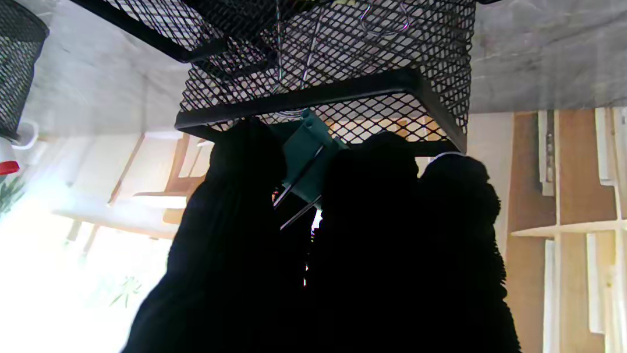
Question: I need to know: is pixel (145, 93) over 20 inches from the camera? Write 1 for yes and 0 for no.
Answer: 0

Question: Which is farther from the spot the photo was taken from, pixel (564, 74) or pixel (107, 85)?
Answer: pixel (107, 85)

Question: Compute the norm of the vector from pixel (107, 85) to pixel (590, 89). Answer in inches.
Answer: 18.6

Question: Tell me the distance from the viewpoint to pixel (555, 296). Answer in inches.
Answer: 8.3

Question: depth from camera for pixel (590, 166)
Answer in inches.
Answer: 9.2

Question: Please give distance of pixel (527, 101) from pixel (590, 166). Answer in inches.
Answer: 2.7

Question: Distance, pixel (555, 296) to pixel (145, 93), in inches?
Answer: 17.5

